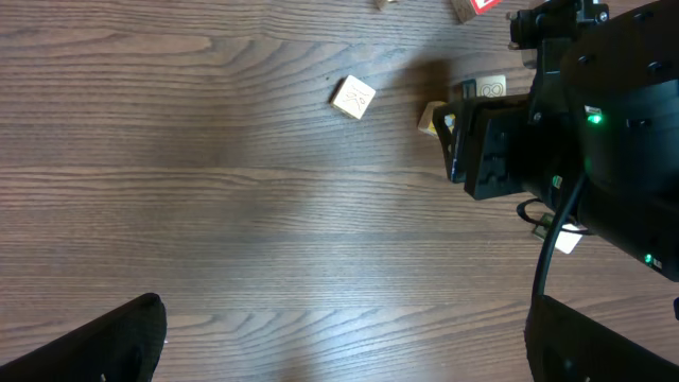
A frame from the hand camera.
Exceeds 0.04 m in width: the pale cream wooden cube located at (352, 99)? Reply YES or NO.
NO
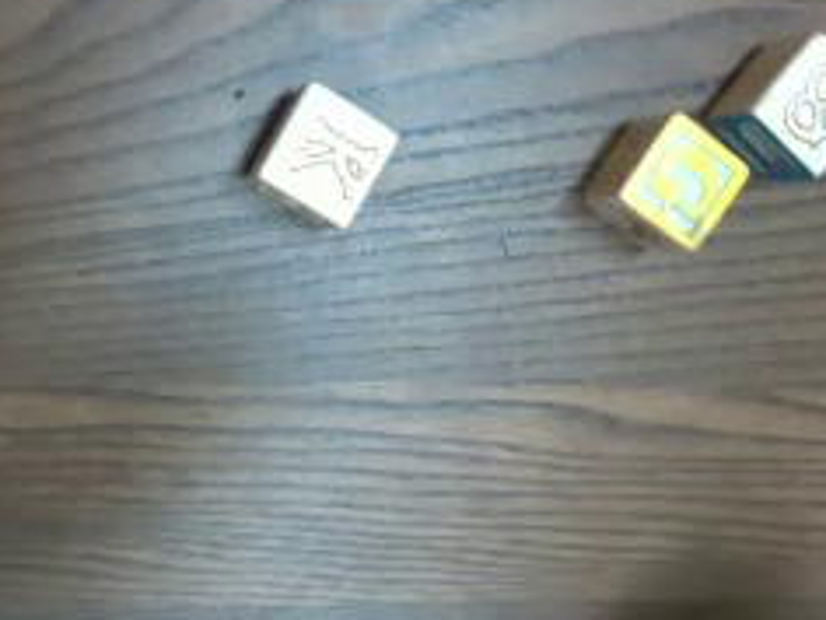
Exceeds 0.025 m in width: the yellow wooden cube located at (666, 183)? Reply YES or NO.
YES
